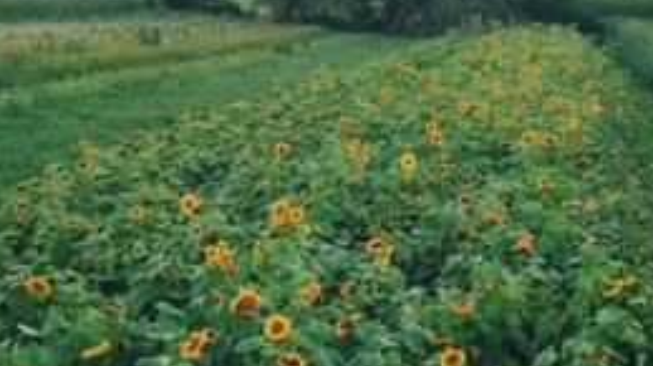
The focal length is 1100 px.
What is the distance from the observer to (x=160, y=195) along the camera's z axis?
6.60m

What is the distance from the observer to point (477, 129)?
9.56m

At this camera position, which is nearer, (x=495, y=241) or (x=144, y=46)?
(x=495, y=241)

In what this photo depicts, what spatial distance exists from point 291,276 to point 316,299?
14 centimetres

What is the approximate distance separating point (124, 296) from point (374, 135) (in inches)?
205

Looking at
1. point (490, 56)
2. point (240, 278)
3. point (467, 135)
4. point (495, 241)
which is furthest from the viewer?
point (490, 56)

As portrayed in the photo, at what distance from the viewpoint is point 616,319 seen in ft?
13.9

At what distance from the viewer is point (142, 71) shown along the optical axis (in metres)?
26.4

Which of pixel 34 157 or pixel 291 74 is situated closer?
pixel 34 157

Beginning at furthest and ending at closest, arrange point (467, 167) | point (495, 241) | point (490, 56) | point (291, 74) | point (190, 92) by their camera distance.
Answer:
point (291, 74)
point (190, 92)
point (490, 56)
point (467, 167)
point (495, 241)

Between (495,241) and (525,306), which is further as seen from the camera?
(495,241)

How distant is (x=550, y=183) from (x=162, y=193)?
244 cm

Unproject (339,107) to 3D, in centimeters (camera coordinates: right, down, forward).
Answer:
(13, -79, 1155)

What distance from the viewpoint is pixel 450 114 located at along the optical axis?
1027cm

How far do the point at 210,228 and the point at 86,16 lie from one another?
47.2m

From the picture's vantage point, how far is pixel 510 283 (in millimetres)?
4629

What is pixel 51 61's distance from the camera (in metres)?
25.0

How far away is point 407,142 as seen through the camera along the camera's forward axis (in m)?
8.82

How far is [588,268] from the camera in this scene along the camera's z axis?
5074 millimetres

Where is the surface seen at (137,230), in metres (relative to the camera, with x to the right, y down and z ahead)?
(-1.02, 0.26, 5.91)

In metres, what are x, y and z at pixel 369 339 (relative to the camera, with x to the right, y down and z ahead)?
(0.16, 0.57, 3.97)

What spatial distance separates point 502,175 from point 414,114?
283cm

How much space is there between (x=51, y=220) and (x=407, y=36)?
50809mm
